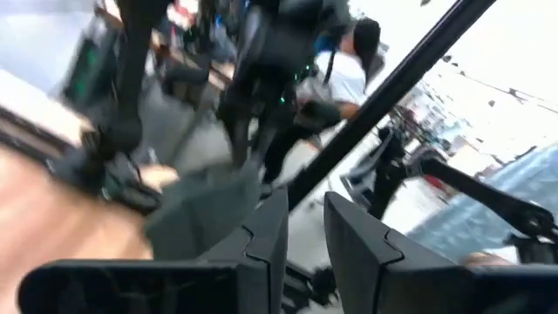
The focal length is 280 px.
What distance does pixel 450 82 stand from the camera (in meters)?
4.32

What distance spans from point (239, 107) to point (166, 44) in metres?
1.36

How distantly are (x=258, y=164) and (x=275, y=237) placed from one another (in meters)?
0.21

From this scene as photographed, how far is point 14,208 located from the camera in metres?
0.45

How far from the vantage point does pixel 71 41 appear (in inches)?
94.44

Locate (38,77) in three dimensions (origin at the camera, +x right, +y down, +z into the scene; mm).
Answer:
(-1613, -549, 1859)

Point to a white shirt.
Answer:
(349, 64)

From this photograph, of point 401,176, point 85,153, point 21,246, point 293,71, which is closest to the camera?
point 293,71

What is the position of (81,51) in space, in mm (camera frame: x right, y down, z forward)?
(-1272, -687, 1780)

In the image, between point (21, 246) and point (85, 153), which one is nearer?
point (21, 246)

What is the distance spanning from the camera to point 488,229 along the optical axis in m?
1.92

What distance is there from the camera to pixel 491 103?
12.977ft

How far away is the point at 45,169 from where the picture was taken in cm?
53.2

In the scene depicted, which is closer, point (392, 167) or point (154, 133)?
point (392, 167)

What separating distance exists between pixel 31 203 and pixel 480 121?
4907 mm

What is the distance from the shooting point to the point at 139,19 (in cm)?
45.3

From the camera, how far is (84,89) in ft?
5.50

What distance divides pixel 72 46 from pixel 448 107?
15.686 feet
